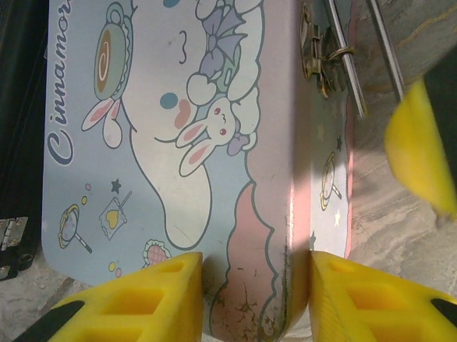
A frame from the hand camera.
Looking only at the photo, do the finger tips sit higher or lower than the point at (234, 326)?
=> higher
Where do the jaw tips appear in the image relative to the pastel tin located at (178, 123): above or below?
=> below
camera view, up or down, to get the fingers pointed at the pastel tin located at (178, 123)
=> up
